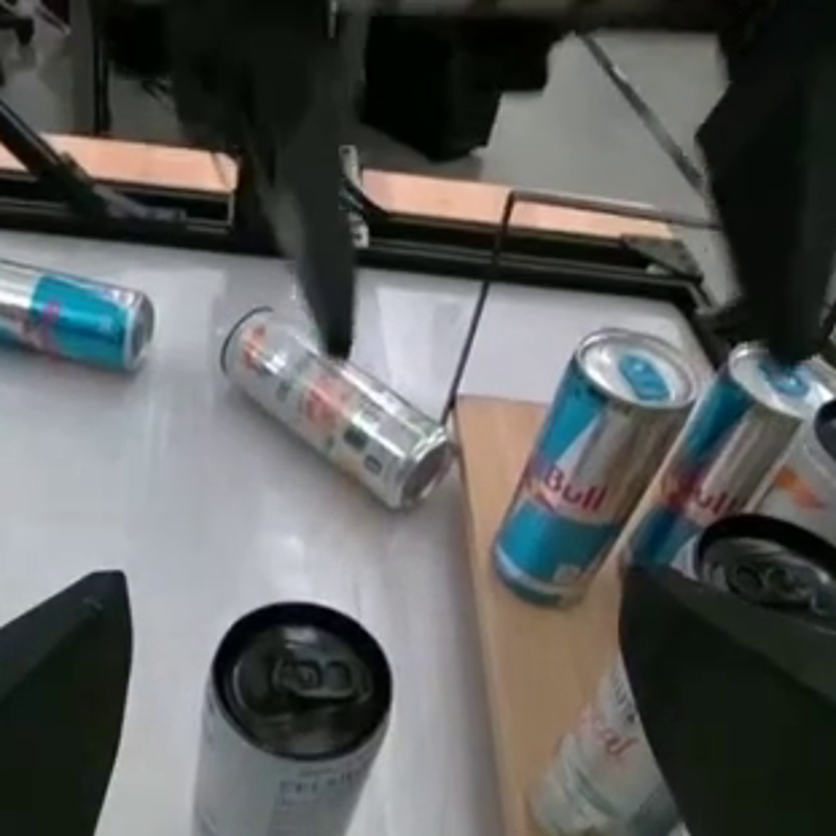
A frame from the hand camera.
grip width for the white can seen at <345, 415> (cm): 5.5
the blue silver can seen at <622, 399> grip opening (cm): 4.9
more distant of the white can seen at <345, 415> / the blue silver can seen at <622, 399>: white can
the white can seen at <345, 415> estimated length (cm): 16.5
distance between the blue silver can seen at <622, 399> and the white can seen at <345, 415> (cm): 19.8
